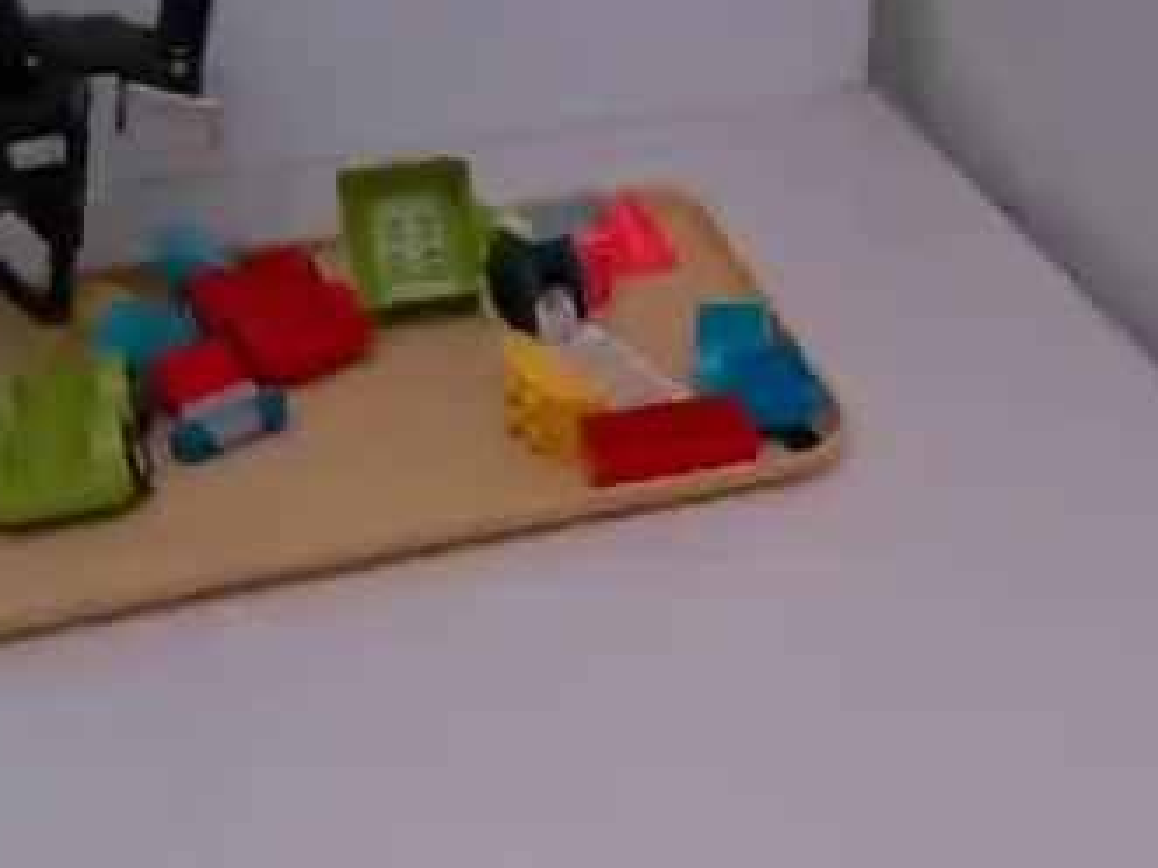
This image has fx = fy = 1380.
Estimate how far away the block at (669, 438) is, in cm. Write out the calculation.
True span ≈ 6.9 cm
Edges: (581, 452), (754, 426)
Span in pixels = √((754 − 581)² + (452 − 426)²) = 175 px
Depth = focal length × true span / span in pixels = 1380 × 6.9 / 175 = 54.4 cm
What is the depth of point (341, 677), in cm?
47.0
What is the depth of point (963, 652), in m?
0.474
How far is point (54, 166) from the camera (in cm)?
55.9
